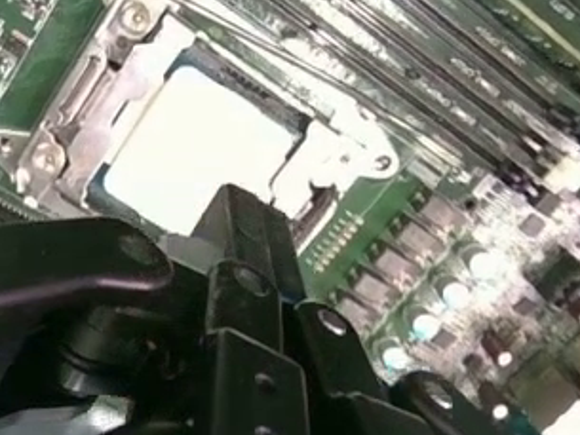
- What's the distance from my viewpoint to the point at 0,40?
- 19.9 cm
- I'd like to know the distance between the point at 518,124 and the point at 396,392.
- 13.2 cm
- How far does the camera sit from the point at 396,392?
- 12.0 cm
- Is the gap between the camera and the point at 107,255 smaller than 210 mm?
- Yes
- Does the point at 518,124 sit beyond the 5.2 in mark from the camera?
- Yes
